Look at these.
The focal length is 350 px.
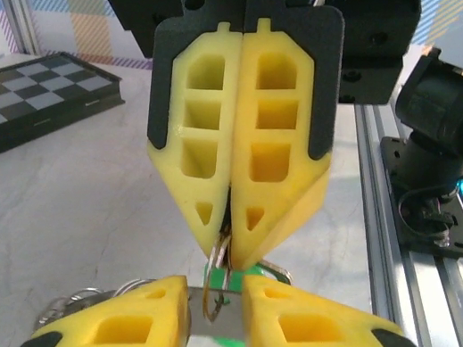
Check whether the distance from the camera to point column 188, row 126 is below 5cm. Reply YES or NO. NO.
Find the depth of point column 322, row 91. Point column 322, row 91 sits 9.0cm from the camera.
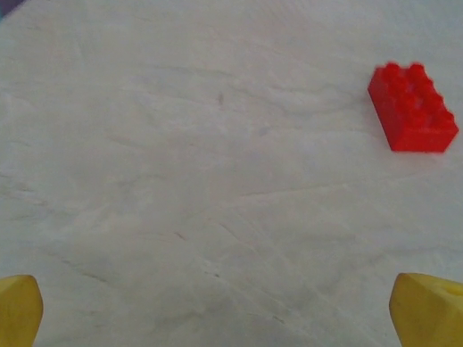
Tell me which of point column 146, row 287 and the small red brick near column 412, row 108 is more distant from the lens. Seen from the camera, of point column 146, row 287 and the small red brick near column 412, row 108 the further one is the small red brick near column 412, row 108.
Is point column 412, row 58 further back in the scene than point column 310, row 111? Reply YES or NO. YES.
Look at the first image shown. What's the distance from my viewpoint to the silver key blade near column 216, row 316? The camera sees the silver key blade near column 216, row 316 at a depth of 10.0cm.
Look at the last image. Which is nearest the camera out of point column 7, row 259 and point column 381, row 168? Of point column 381, row 168 and point column 7, row 259, the one nearer the lens is point column 7, row 259.
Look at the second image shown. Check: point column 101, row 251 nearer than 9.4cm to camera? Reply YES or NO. NO.
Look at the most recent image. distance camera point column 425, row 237 The z-distance from the camera to point column 425, row 237 is 17.8cm.
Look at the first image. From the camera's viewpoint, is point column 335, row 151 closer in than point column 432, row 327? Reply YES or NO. NO.
